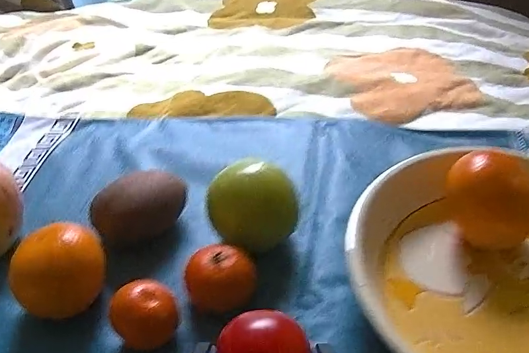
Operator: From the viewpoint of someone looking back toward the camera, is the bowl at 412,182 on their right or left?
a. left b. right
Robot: a
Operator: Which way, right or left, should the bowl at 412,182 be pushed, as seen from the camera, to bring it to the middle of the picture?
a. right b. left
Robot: b
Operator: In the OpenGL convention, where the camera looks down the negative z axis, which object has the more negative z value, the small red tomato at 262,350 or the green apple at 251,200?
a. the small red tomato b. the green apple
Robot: b
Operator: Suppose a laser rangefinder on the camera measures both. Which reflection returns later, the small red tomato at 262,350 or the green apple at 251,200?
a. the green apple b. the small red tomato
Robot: a
